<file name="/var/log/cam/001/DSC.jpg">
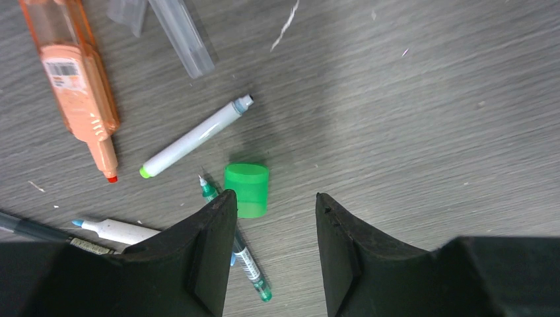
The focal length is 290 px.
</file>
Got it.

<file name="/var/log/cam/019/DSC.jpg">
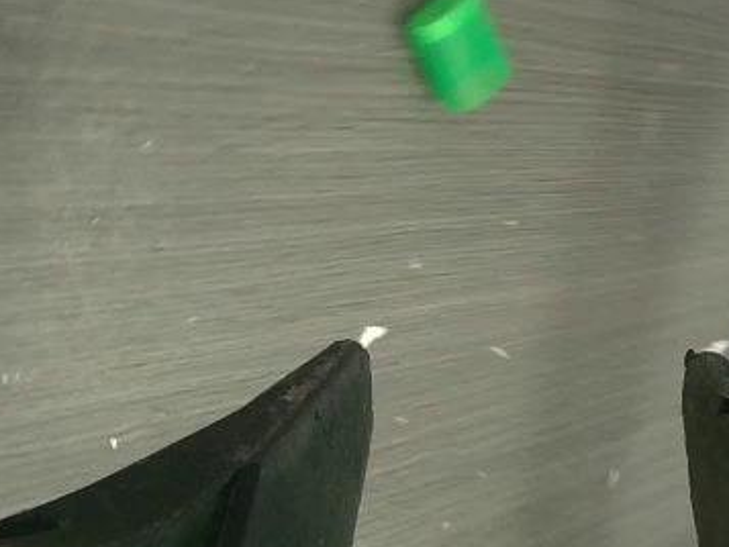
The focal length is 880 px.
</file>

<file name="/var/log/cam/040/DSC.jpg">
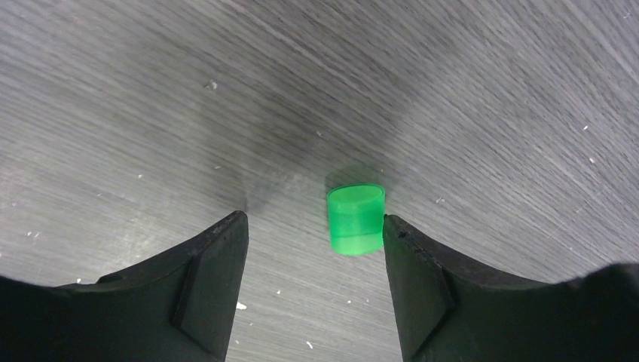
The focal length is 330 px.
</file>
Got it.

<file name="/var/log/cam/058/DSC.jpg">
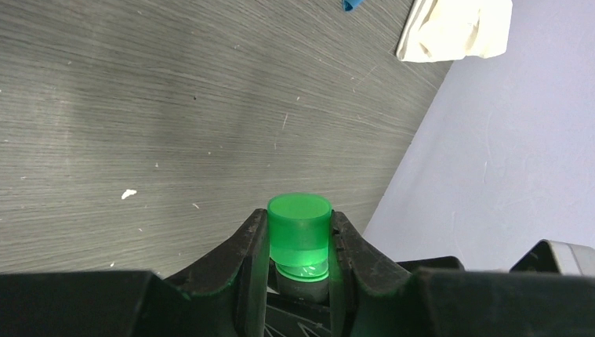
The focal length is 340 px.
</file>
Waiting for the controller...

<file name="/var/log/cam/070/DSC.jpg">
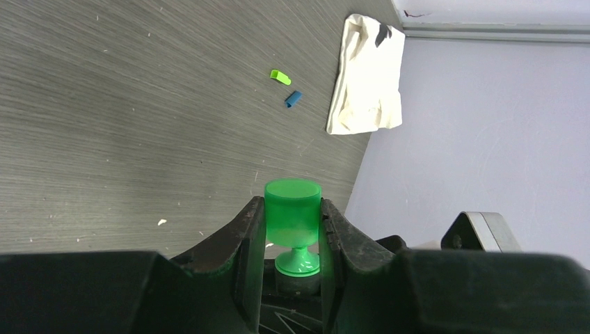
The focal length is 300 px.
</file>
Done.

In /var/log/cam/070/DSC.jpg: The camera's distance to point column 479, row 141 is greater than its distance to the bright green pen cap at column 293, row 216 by 53.6 cm.
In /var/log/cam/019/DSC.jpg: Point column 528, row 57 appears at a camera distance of 29.8 cm.
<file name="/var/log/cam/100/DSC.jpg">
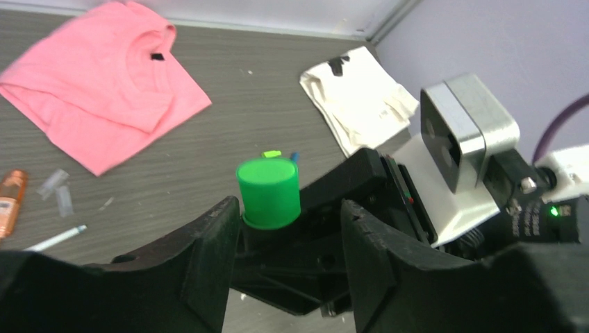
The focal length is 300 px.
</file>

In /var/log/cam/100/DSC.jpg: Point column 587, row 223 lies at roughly 15.0 cm from the camera.
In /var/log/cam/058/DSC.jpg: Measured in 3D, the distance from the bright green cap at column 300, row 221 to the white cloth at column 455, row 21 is 44.9 cm.
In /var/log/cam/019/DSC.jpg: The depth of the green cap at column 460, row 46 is 26.0 cm.
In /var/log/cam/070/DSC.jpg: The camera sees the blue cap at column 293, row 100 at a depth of 46.2 cm.
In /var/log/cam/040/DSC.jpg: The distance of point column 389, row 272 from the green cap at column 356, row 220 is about 2.7 cm.
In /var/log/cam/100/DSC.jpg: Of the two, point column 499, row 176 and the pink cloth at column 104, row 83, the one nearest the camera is point column 499, row 176.
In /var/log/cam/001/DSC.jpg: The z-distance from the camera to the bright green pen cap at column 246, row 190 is 16.2 cm.
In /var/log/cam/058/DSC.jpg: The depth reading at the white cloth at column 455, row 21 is 45.8 cm.
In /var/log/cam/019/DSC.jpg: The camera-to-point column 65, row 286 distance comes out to 22.8 cm.
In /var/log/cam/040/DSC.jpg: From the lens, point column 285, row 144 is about 13.7 cm away.
